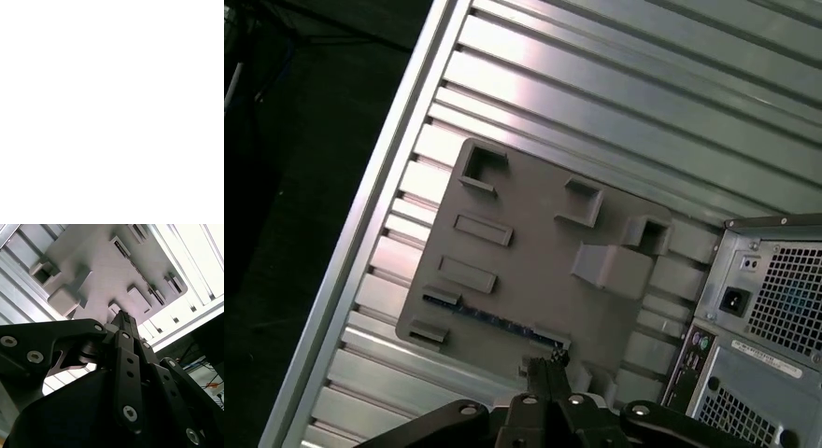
Prompt: Guess how far the flat grey plastic fixture plate at (534, 234) is from the lens.
Options: 13.6 cm | 22.1 cm | 36.1 cm
Response: 36.1 cm

Prompt: How do pixel (270, 296) and pixel (560, 291) compare, which is closer to the camera?
Options: pixel (560, 291) | pixel (270, 296)
Response: pixel (560, 291)

Prompt: Looking at this photo, is pixel (433, 420) or pixel (521, 331) farther from where the picture was taken?
Options: pixel (433, 420) | pixel (521, 331)
Response: pixel (521, 331)

Prompt: What is the depth value of pixel (387, 381)?
Options: 36.1 cm | 18.5 cm
Response: 36.1 cm

Prompt: Pixel (378, 70) — depth?
Options: 301.0 cm | 187.6 cm | 116.9 cm
Response: 116.9 cm

Prompt: What's the depth to pixel (377, 323)?
Options: 18.7 cm | 36.3 cm
Response: 36.3 cm

Prompt: How far is pixel (387, 381) to the flat grey plastic fixture plate at (534, 234)?
Options: 12.5 cm | 7.6 cm | 20.4 cm | 4.7 cm
Response: 20.4 cm

Prompt: Pixel (377, 323) from pixel (560, 291), distance?
Options: 10.0 cm | 18.2 cm
Response: 18.2 cm

